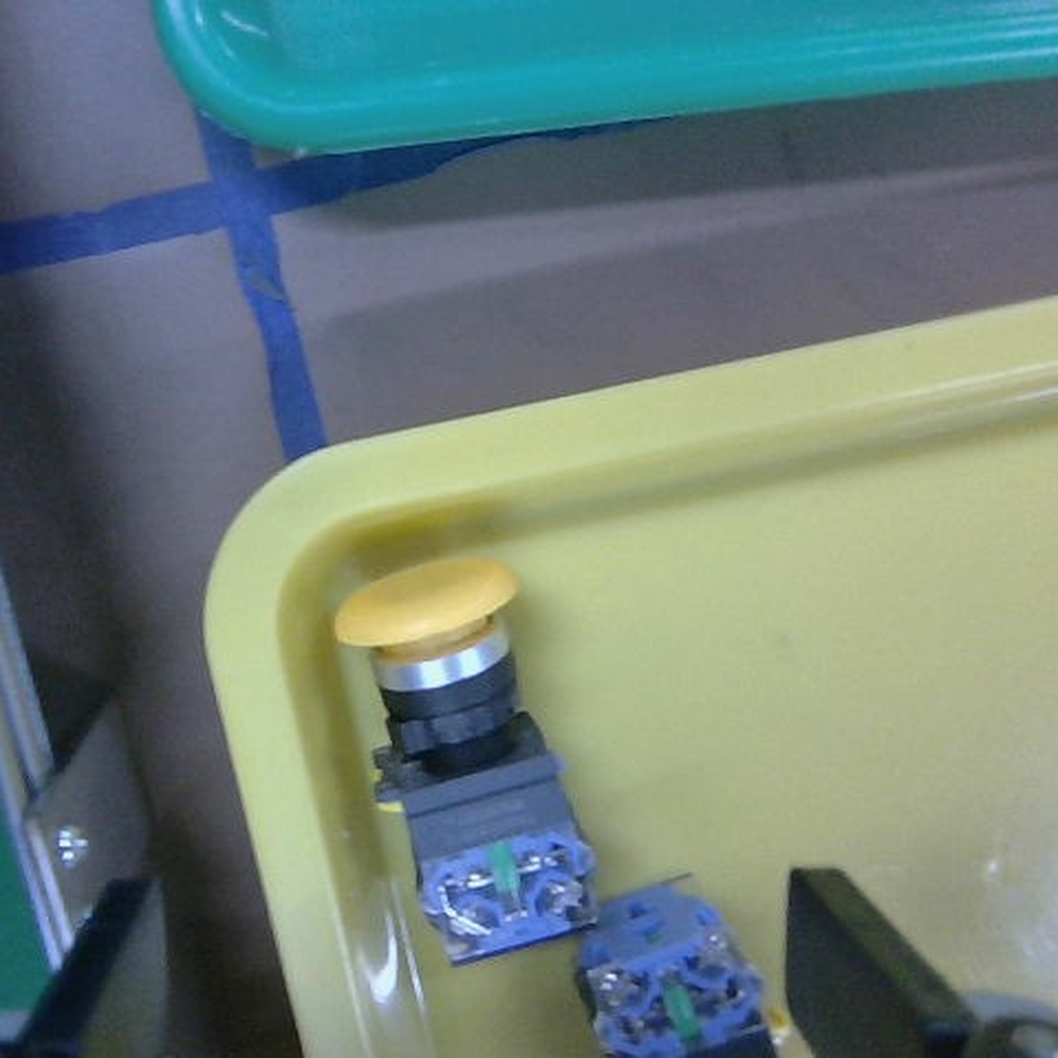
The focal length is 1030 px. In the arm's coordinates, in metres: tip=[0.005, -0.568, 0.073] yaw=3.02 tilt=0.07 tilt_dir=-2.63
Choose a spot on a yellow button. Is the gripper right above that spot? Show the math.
Yellow button: pixel (428, 600)
Spot straight below the gripper: (437, 797)
Gap right in the picture: about -0.001 m
Gap up in the picture: about 0.040 m
Picture right, in the arm's axes = (cos(yaw), sin(yaw)) = (cos(3.02), sin(3.02)) = (-0.993, 0.121)
Picture up, in the arm's axes = (-sin(yaw), cos(yaw)) = (-0.121, -0.993)
Move = gap right * picture right + gap up * picture up = -0.001 * (-0.993, 0.121) + 0.040 * (-0.121, -0.993) = (-0.004, -0.040) m
Goal = tip + move = (0.005, -0.568) + (-0.004, -0.040) = (0.001, -0.608) m
Length of the move = sqrt((-0.004)^2 + (-0.040)^2) = 0.040 m
Lined up (within 0.02 m)? 0.040 >= 0.02, so no
